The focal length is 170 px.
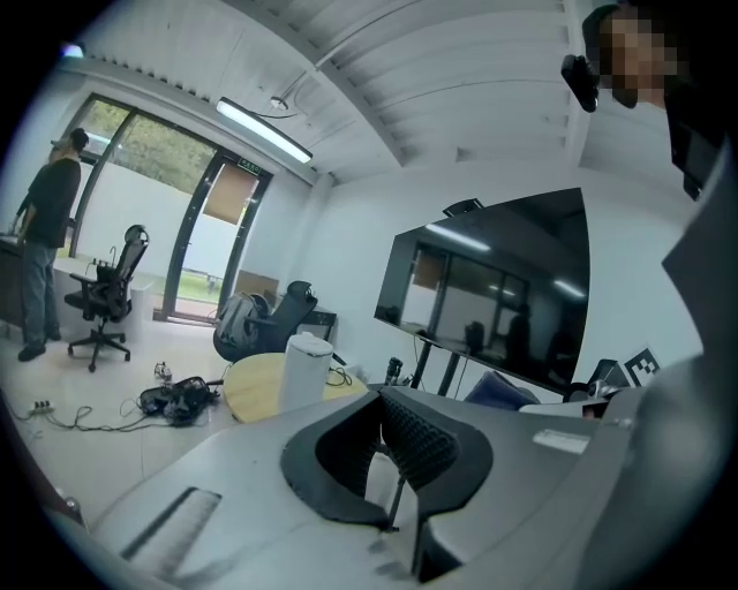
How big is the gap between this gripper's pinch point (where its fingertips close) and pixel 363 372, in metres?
1.55

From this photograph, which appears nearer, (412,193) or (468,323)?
(468,323)

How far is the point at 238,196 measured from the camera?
6.265 feet

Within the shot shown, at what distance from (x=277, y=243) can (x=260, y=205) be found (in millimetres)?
617

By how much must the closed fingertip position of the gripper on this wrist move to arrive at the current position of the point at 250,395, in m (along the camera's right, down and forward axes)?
(-0.389, 0.256, 0.321)

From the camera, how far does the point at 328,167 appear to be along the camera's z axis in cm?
221.1

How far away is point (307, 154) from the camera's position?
1.50 m

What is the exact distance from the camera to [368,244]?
5.777 ft

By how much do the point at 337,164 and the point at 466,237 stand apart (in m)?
2.29

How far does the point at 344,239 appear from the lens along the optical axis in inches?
78.63

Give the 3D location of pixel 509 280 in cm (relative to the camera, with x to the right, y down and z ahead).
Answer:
(50.1, -5.9, 54.9)

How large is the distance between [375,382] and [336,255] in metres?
1.45

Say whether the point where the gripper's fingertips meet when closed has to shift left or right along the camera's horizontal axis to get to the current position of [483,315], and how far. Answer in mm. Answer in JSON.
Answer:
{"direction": "right", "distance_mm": 426}

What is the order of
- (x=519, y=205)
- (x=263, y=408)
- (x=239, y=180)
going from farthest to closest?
1. (x=239, y=180)
2. (x=519, y=205)
3. (x=263, y=408)

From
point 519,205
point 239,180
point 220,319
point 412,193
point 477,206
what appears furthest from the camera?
point 239,180

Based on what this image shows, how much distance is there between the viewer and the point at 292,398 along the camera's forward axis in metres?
0.41

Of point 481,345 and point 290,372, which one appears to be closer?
point 290,372

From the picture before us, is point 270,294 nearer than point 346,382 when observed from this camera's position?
No

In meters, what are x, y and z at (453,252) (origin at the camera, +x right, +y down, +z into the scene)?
(0.401, -0.218, 0.815)

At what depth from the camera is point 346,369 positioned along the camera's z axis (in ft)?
4.41

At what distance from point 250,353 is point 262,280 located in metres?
1.47

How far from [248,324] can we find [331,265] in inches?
47.03

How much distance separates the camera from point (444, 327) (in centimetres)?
77.8

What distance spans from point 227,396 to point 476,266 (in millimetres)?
1016

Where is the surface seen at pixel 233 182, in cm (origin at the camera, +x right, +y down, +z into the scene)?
(-196.6, -160.3, 179.1)

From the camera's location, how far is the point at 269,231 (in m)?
2.22

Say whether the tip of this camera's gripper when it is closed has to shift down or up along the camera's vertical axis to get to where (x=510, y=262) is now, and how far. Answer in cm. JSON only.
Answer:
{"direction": "up", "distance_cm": 18.3}
